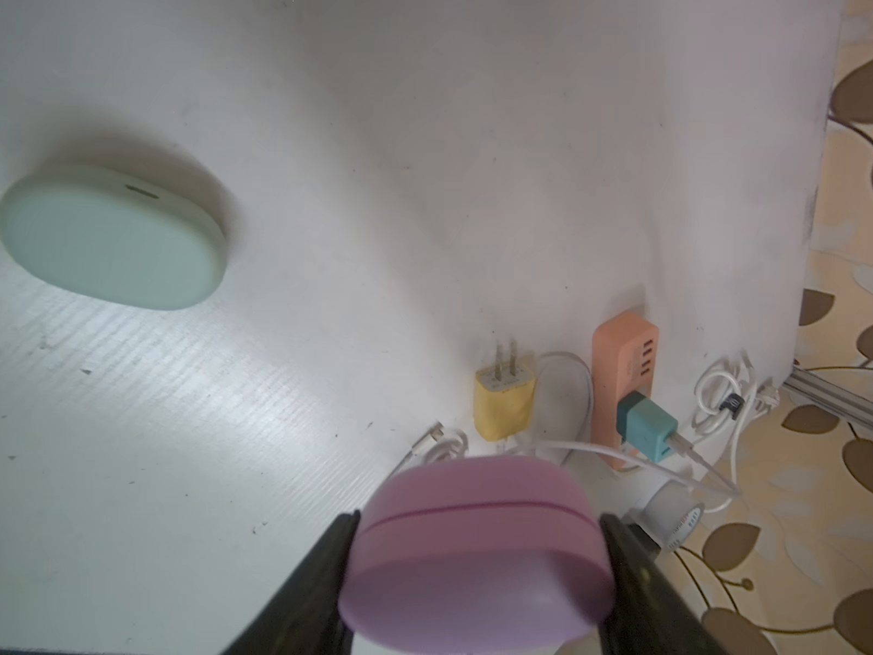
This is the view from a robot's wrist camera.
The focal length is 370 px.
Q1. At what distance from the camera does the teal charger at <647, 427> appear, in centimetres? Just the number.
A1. 30.9

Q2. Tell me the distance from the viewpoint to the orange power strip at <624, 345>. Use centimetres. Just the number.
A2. 30.1

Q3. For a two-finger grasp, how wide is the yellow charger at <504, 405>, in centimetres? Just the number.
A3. 4.4

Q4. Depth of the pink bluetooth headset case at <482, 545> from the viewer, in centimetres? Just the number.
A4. 6.5

